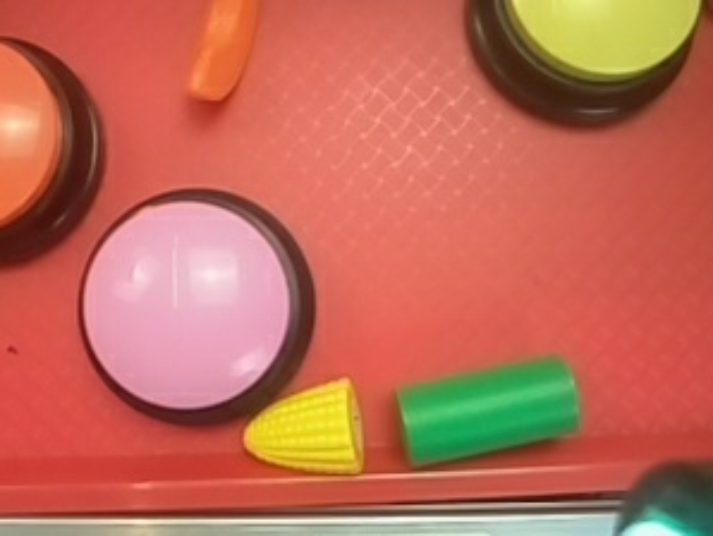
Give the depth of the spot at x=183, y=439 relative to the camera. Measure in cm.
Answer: 30.3 centimetres
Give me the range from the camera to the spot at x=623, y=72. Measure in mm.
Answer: 288 millimetres
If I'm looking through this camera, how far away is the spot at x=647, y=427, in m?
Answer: 0.310 metres
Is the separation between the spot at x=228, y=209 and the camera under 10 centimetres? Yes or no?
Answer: no
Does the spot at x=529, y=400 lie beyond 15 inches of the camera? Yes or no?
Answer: no
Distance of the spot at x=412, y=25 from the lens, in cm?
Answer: 32.2 centimetres
